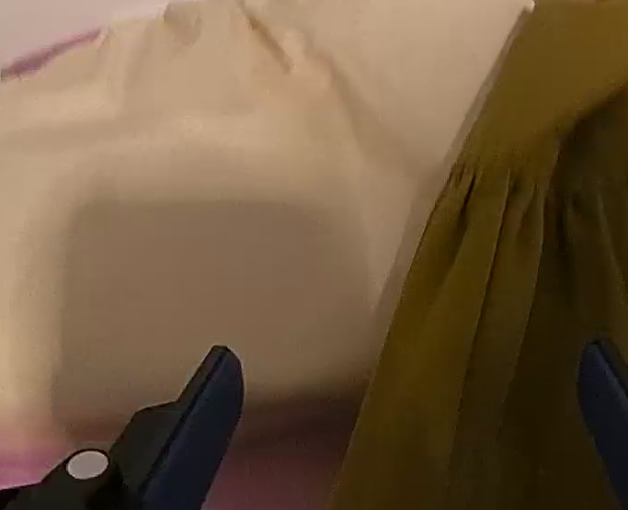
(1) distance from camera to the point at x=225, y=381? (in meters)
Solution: 0.098 metres
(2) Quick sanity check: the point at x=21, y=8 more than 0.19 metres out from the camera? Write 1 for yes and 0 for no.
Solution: 1
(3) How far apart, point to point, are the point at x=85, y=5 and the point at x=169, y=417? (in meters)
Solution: 0.336 metres
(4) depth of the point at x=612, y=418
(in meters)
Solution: 0.082 metres
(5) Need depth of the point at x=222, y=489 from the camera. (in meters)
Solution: 0.151 metres
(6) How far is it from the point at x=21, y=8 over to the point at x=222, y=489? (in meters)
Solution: 0.341 metres
